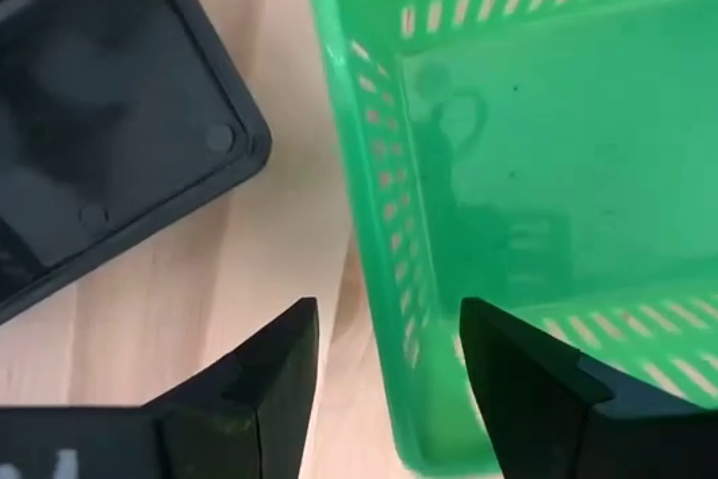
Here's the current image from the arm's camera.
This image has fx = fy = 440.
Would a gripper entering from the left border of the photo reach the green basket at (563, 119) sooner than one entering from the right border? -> no
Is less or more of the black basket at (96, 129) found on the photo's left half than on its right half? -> more
